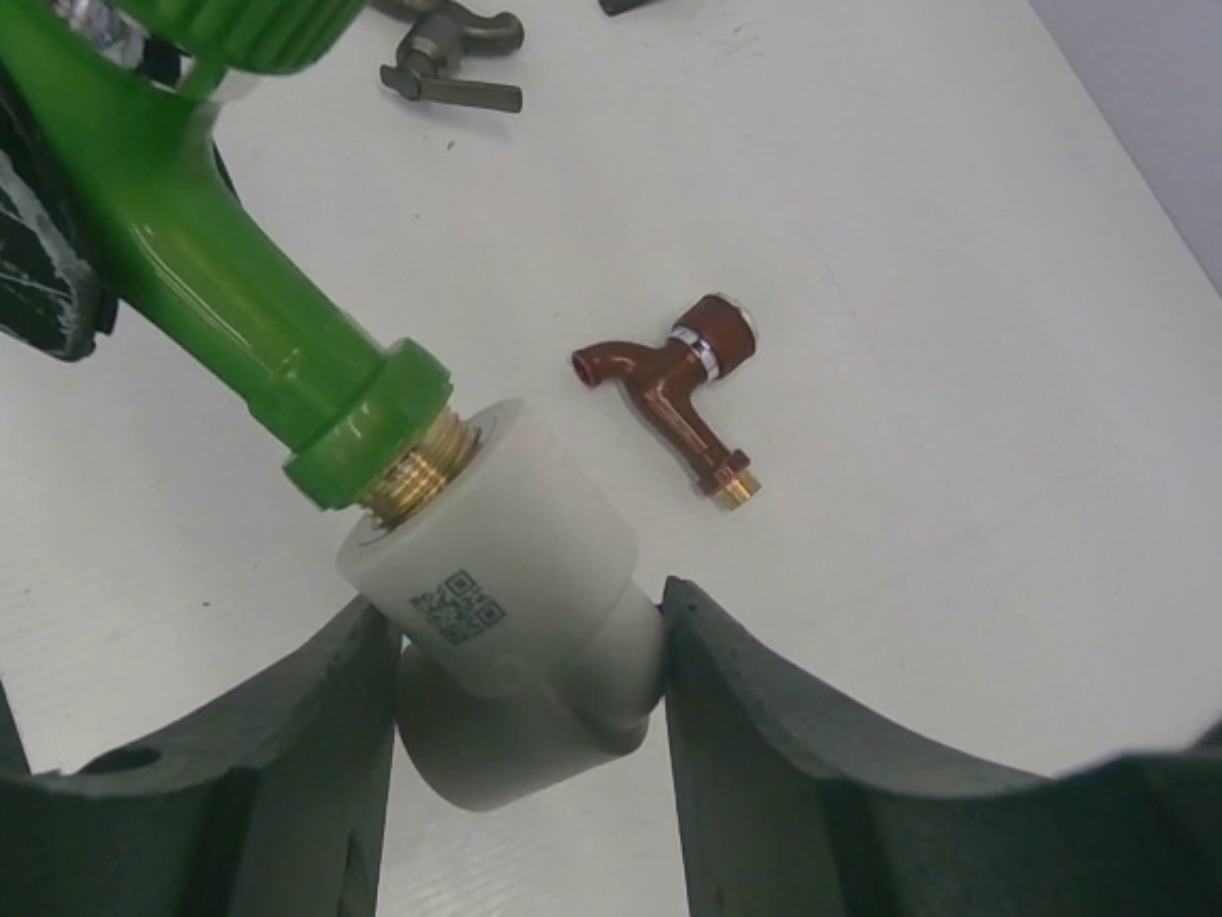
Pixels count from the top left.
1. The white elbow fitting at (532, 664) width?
Approximately 3.6 centimetres
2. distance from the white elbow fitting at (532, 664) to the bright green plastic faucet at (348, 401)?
Approximately 4.4 centimetres
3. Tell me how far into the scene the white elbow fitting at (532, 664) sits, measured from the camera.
Approximately 11.8 centimetres
